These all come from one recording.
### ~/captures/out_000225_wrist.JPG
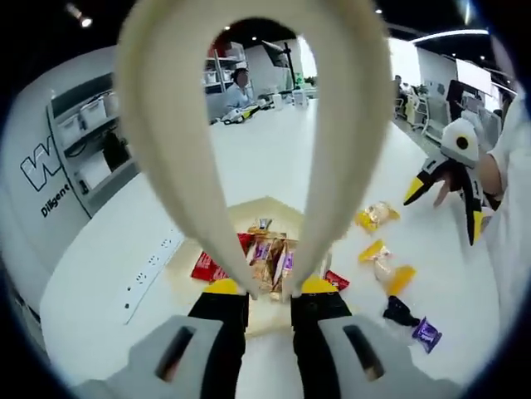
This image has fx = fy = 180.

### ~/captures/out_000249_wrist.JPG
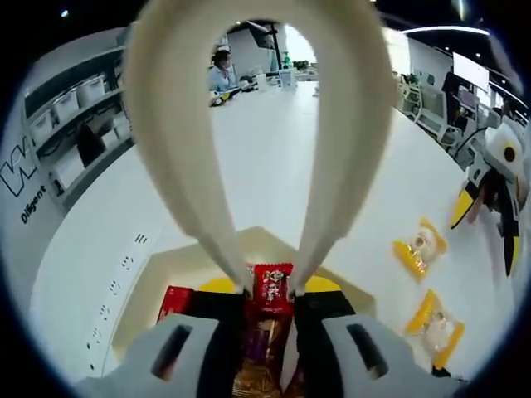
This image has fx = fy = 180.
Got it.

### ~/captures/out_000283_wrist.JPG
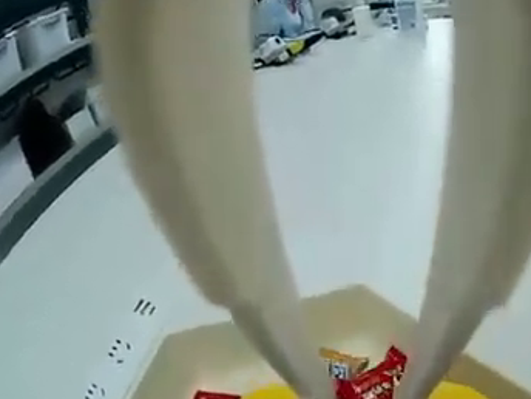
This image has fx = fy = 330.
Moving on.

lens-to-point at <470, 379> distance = 4 inches
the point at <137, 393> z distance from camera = 5 inches
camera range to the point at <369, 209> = 10 inches
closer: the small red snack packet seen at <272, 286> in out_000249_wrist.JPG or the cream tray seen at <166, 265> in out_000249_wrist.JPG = the small red snack packet
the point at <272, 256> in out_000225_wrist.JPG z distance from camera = 8 inches
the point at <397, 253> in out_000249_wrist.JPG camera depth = 5 inches
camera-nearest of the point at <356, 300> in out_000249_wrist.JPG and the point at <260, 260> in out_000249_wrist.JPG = the point at <356, 300> in out_000249_wrist.JPG
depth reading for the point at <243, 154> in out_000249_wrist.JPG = 13 inches
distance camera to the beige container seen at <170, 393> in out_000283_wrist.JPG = 6 inches
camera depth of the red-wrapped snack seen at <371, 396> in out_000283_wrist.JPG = 4 inches
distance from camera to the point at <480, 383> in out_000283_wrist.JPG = 4 inches
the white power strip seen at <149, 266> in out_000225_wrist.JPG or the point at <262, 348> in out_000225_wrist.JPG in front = the point at <262, 348> in out_000225_wrist.JPG
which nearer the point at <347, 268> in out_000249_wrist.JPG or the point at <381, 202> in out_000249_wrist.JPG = the point at <347, 268> in out_000249_wrist.JPG
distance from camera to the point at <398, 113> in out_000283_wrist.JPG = 15 inches
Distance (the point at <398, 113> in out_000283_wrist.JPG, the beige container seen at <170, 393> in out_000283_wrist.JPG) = 15 inches
